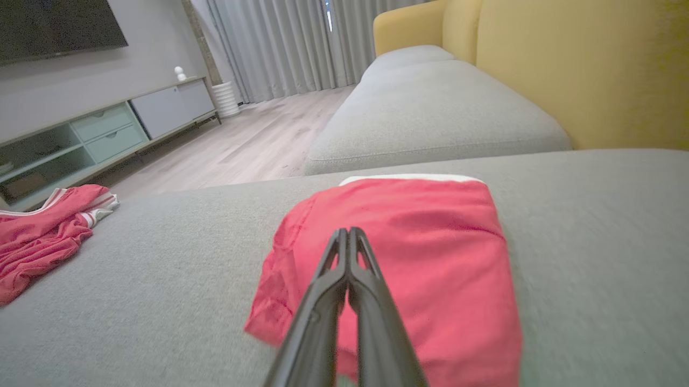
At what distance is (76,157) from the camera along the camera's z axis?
5.578ft

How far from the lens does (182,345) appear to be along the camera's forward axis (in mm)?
192

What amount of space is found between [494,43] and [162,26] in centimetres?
316.5

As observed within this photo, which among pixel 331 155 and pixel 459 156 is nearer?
pixel 459 156

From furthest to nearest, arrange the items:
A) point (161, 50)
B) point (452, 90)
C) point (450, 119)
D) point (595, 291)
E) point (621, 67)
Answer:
1. point (161, 50)
2. point (452, 90)
3. point (450, 119)
4. point (621, 67)
5. point (595, 291)

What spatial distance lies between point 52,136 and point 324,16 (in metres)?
2.888

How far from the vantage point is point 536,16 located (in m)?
0.647

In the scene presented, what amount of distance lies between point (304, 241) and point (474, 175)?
0.232 m

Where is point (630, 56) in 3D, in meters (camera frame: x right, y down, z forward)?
(0.436, -0.243, 0.374)

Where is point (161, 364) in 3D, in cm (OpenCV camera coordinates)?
(-13.0, 10.7, 18.4)

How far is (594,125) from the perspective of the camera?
460 millimetres

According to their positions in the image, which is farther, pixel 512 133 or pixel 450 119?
pixel 450 119

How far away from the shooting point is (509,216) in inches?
9.43

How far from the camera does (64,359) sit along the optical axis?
20.3 centimetres

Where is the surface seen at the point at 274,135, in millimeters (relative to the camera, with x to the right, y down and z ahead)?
(-558, -631, 2090)

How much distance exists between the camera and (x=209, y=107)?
2.737 meters

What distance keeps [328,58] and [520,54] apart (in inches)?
120.95

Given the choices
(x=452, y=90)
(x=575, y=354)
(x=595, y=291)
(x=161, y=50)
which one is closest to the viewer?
(x=575, y=354)

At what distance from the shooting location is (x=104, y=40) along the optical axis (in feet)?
6.512

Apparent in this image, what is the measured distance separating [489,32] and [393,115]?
0.813 meters

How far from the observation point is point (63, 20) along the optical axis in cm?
170.8

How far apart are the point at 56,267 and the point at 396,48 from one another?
2745mm

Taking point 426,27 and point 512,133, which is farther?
point 426,27
